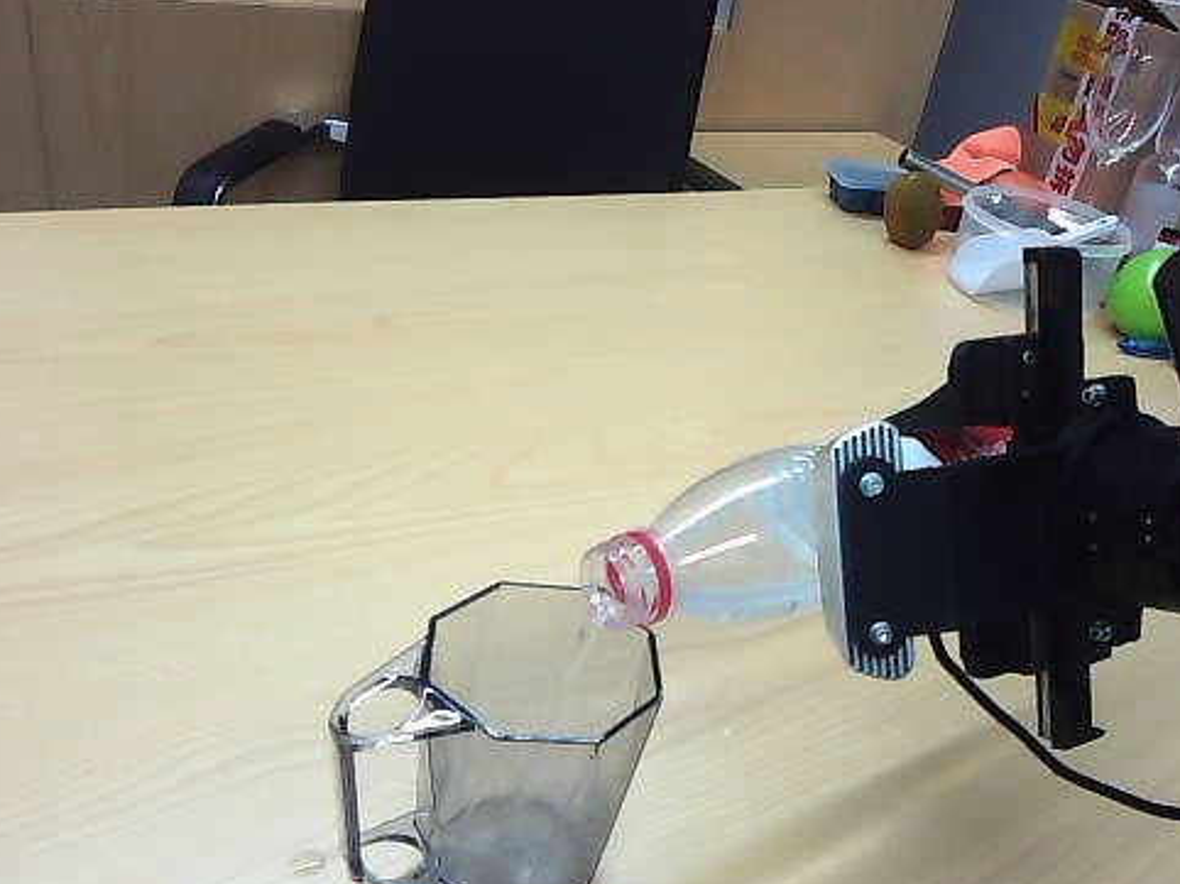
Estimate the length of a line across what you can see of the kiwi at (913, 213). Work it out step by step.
Physical size ≈ 7.1 cm
Endpoints: (913, 172), (913, 248)
Apparent size = 248 − 172 = 76 px
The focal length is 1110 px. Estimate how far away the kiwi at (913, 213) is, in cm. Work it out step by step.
Depth = focal length × physical size / apparent size = 1110 × 7.1 / 76 = 103.7 cm
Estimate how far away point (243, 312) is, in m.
0.730
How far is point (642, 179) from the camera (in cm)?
138.0
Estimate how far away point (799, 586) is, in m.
0.375
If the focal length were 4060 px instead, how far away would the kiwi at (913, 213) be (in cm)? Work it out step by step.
Depth = focal length × physical size / apparent size = 4060 × 7.1 / 76 = 379.3 cm
